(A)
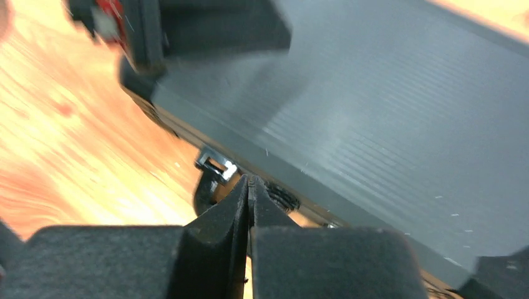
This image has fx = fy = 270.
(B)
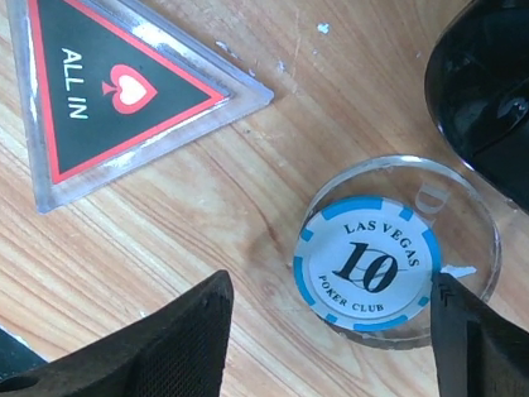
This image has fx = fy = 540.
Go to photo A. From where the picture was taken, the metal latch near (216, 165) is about 9 inches away.
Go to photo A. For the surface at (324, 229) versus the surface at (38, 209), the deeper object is the surface at (38, 209).
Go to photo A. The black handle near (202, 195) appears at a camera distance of 9 inches.
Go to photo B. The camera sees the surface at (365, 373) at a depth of 7 inches.
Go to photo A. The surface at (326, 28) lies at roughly 8 inches from the camera.
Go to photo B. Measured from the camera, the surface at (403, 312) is 6 inches away.
